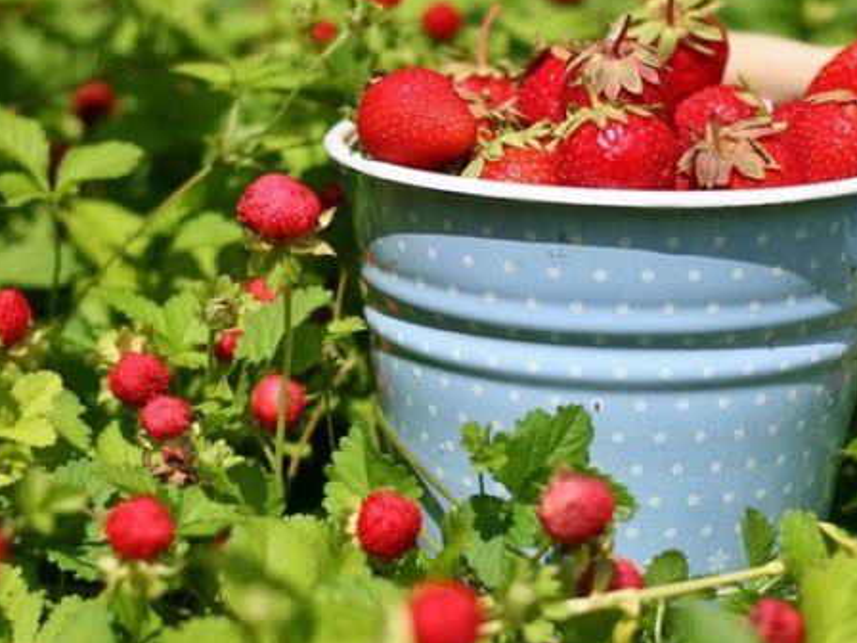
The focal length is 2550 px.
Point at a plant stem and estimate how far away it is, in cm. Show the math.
Position in the image: (284, 393)
Edges: (284, 502), (289, 284)
Span in pixels = √((289 - 284)² + (502 - 284)²) = 218 px
Actual span ≈ 4.6 cm
Distance from the camera = focal length · actual span / span in pixels = 2550 · 4.6 / 218 = 53.8 cm
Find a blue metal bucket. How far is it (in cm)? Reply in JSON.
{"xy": [636, 330], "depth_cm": 53.2}
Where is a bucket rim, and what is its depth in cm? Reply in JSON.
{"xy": [607, 196], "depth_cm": 51.6}
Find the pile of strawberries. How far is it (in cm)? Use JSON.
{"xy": [636, 111], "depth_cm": 54.5}
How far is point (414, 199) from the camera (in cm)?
54.4
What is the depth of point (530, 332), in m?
0.539
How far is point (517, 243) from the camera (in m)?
0.530
